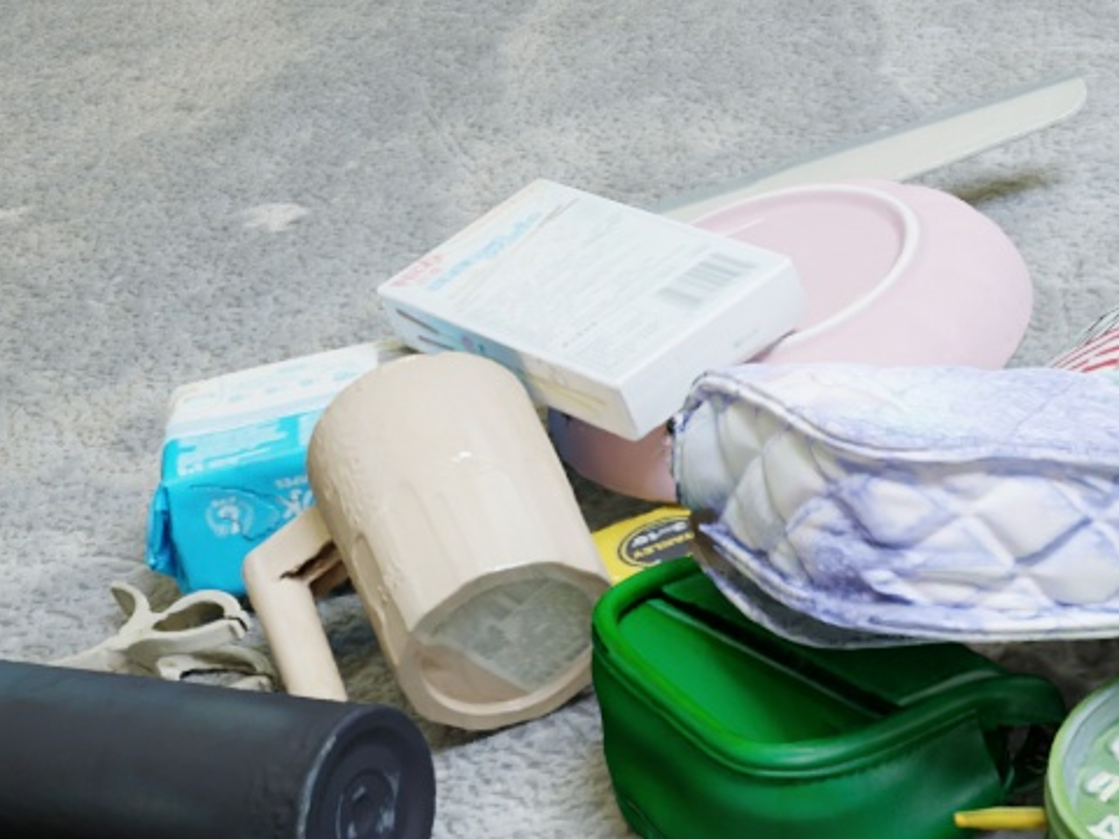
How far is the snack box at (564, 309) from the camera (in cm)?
78.1
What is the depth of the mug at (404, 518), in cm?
72.8
